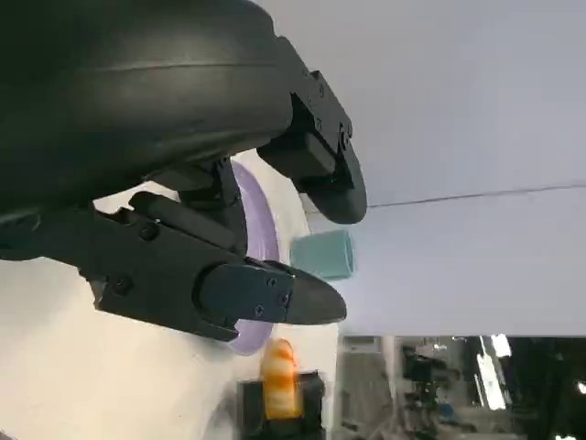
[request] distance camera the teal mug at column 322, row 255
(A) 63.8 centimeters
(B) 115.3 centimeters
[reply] A
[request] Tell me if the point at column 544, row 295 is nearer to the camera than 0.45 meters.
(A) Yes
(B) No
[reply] B
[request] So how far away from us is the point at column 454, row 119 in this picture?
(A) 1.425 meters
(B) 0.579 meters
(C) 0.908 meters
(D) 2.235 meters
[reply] B
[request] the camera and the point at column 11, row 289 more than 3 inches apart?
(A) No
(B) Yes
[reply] B
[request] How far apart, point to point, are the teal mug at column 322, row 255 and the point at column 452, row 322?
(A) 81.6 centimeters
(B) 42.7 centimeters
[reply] B
